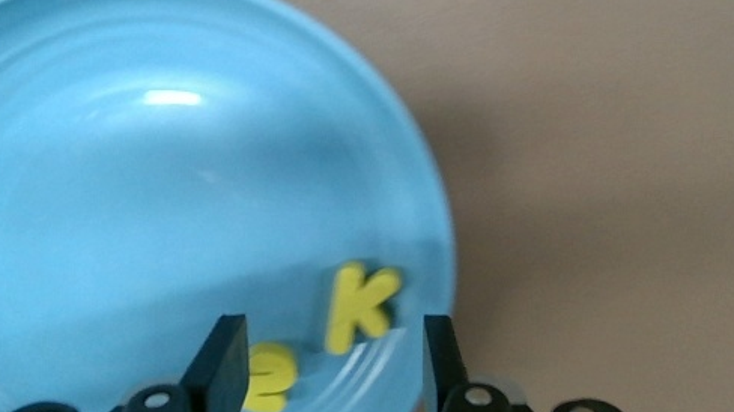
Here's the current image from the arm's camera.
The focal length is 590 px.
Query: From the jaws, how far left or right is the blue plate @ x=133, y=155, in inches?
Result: left by 2.8 in
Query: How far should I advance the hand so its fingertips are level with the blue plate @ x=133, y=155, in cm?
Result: 4.1 cm
